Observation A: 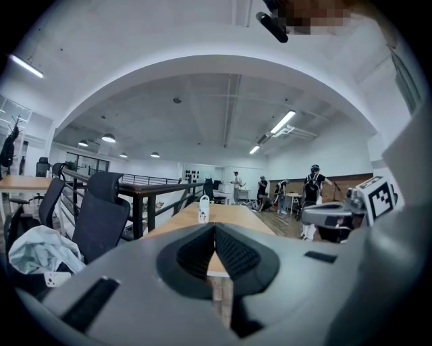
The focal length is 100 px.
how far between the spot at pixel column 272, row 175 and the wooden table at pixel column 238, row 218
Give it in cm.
555 centimetres.
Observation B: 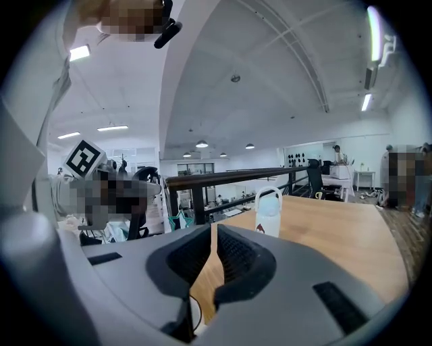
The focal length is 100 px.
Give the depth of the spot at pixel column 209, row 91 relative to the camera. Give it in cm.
266 centimetres.
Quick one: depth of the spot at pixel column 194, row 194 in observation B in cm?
60 centimetres.
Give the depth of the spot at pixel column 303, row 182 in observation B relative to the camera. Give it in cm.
442 centimetres.
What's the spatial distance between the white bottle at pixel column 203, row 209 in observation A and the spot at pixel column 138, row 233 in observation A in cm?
50 centimetres.
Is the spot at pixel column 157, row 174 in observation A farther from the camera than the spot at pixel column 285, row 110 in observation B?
Yes.
